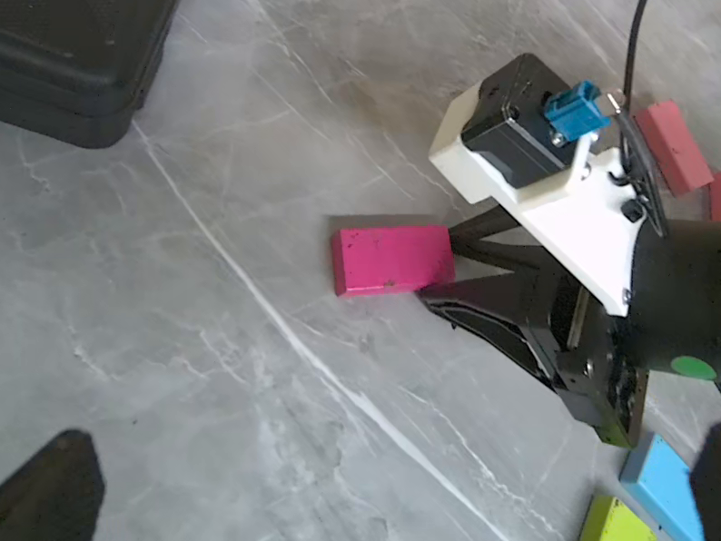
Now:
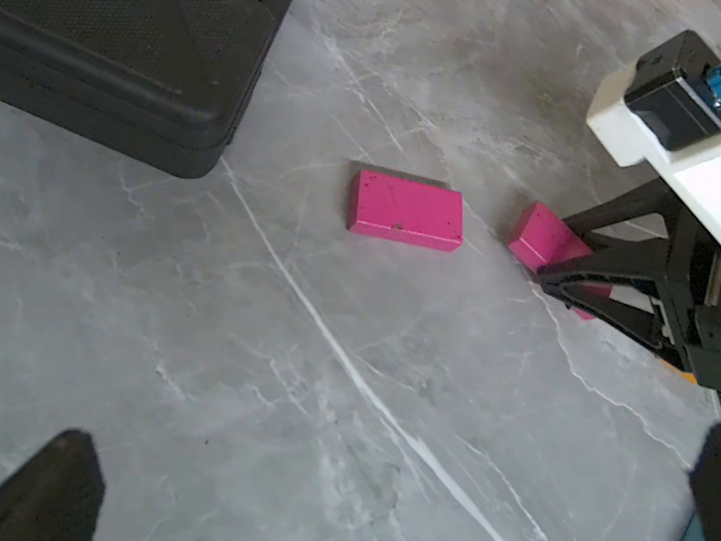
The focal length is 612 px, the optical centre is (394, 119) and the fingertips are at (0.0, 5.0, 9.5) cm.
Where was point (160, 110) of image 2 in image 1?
[49, 76]
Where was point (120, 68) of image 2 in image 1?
out of view
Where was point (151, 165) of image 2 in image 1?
[51, 137]
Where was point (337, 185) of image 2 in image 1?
[263, 145]
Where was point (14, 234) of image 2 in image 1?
out of view
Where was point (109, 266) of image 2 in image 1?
[13, 249]
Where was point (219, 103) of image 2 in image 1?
[117, 64]
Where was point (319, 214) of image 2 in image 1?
[245, 176]
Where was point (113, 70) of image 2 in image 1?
out of view
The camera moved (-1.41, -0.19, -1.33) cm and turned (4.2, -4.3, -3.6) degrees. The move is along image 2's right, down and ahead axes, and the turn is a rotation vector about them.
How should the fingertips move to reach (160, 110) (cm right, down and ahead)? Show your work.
Match in image 1: (49, 76)
Lens distortion: small
Without the rotation = (49, 76) rotated by (-4.2, 4.3, 3.6) degrees = (110, 102)
Parallax in x = 110 − 160 = -50 px
Pixels from centre = 110 − 394 = -284 px
Depth = (focal length × move right − pixels from centre × move ahead) ÷ parallax = (612 × (-1.41) − (-284) × (-1.33)) ÷ (-50) = (-862.92 − 377.72) ÷ (-50) = -1240.64 ÷ (-50) = 24.8 cm
Right of the camera = (x − centre x) × depth ÷ focal length = (160 − 394) × 24.8 ÷ 612 = -9.5 cm
Down from the camera = (y − centre y) × depth ÷ focal length = (110 − 119) × 24.8 ÷ 612 = -0.4 cm
Offset = (right, down, depth) − fingertips = (-9.5, -0.4, 24.8) − (0.0, 5.0, 9.5) = (-9.5, -5.4, 15.3) cm
Would closing now pinch that exact spot? no
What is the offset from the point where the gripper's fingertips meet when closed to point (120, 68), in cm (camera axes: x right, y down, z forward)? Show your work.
Match in image 1: out of view, so can't triangulate
Depth by eye ≈ 24.2 cm
Right of the camera = (x − centre x) × depth ÷ focal length = (120 − 394) × 24.2 ÷ 612 = -10.8 cm
Down from the camera = (y − centre y) × depth ÷ focal length = (68 − 119) × 24.2 ÷ 612 = -2.0 cm
Offset = (right, down, depth) − fingertips = (-10.8, -2.0, 24.2) − (0.0, 5.0, 9.5) = (-10.8, -7.0, 14.7) cm
Would closing now pinch that exact spot? no
